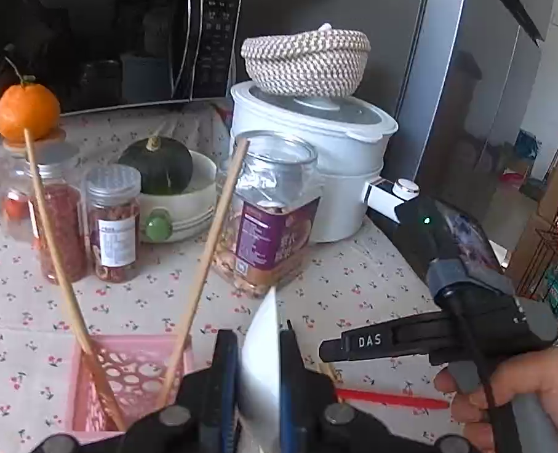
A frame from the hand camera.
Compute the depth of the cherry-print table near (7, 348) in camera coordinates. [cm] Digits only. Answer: 27.5
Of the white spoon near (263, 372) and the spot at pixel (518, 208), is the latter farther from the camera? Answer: yes
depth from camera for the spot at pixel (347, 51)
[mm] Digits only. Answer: 435
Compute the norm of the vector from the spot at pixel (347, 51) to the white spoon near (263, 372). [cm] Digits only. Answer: 43.8
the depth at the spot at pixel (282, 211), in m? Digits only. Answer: 0.366
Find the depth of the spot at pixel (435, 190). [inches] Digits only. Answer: 28.9
